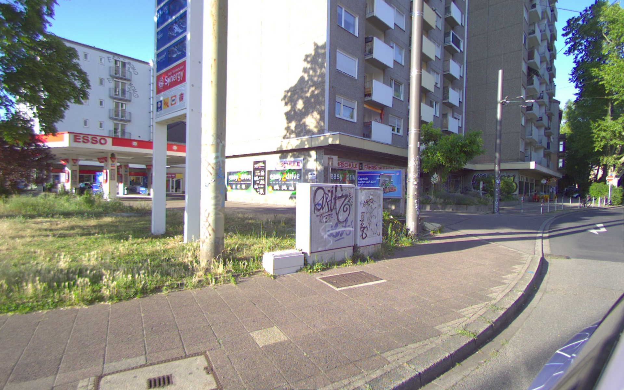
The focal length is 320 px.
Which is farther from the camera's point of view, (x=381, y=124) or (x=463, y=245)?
(x=381, y=124)

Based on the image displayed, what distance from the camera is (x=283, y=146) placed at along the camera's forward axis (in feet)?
69.1

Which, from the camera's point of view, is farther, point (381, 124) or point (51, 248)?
point (381, 124)

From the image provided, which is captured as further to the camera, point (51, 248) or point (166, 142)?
point (166, 142)

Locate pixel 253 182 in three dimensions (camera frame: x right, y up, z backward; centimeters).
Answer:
(-407, 63, -2414)

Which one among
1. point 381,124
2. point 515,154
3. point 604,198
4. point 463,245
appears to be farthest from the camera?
point 604,198

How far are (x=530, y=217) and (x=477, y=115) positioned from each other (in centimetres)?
2293

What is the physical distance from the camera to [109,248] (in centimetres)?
585

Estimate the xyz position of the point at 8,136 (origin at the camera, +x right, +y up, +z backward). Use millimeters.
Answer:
(-10396, 1830, -11200)

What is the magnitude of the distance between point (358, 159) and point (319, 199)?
16.7m

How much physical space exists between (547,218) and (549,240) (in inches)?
341

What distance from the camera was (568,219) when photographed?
16.7 metres

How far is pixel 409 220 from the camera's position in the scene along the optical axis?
8.55 meters

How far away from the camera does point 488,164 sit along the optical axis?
35.3 meters

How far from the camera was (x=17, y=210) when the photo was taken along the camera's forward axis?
11.9 metres

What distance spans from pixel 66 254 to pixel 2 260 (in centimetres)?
78

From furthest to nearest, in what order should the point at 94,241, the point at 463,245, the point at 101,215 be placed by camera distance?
the point at 101,215 > the point at 463,245 > the point at 94,241

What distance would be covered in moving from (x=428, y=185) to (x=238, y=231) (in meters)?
26.9

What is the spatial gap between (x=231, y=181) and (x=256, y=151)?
439 centimetres

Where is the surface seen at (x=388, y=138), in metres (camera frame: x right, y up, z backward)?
(5.80, 3.62, -23.16)

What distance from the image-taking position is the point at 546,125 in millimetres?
42349

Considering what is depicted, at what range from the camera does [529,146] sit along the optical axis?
1526 inches

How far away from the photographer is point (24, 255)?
203 inches
